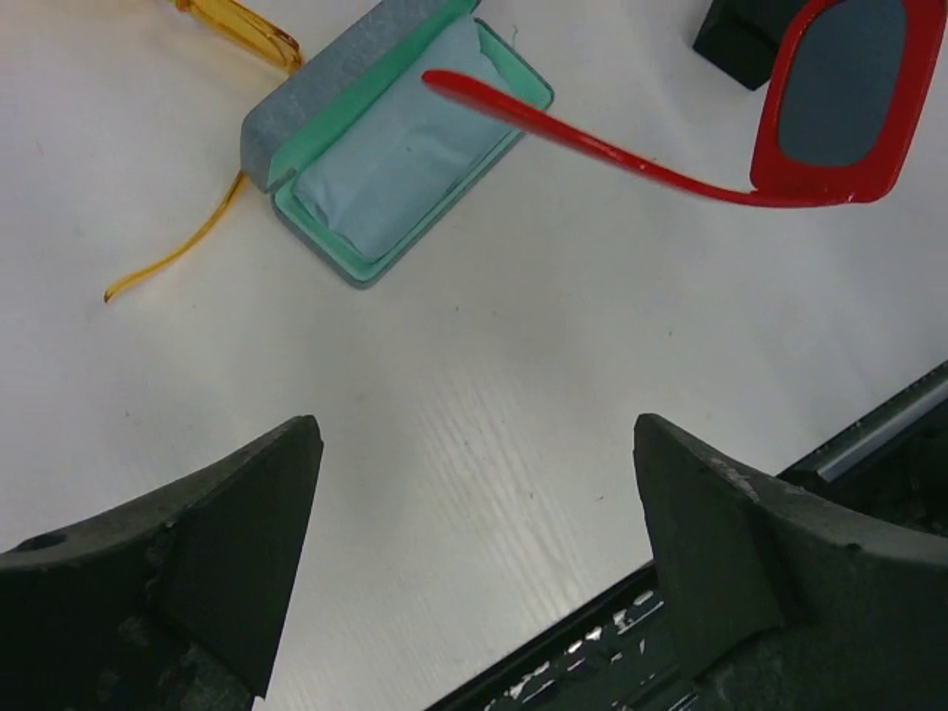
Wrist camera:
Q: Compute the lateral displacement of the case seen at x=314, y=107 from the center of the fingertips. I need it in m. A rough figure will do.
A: Maybe 0.06 meters to the left.
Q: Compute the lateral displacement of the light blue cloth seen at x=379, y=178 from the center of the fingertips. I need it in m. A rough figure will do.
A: Maybe 0.05 meters to the left.
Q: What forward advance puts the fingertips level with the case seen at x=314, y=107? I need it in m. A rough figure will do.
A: 0.14 meters from the fingertips.
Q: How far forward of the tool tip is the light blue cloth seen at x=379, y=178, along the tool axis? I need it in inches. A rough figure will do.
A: 7 inches ahead.
